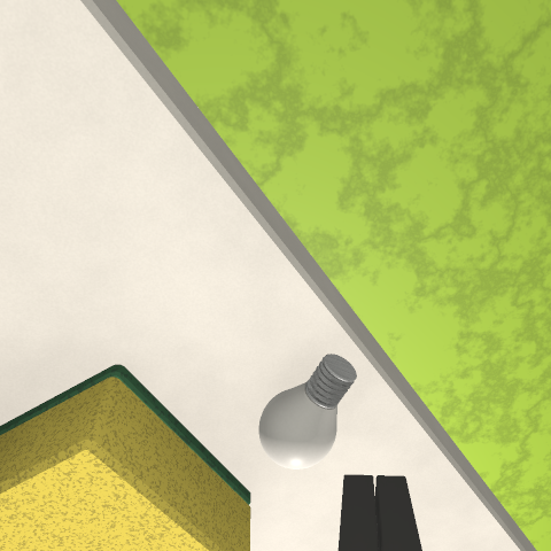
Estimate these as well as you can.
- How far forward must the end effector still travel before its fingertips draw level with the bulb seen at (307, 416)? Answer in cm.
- Approx. 4.2 centimetres.
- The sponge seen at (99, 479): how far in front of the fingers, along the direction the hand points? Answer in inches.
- The sponge seen at (99, 479) is 0.7 inches ahead.
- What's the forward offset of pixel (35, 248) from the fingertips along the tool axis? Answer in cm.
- 4.3 centimetres from the fingertips.
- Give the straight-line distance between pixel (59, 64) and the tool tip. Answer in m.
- Around 0.142 metres to pixel (59, 64).
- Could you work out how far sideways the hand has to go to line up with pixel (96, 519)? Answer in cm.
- That's 8.6 centimetres left.
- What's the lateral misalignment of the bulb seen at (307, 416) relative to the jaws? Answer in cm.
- My estimate is 2.0 centimetres left.
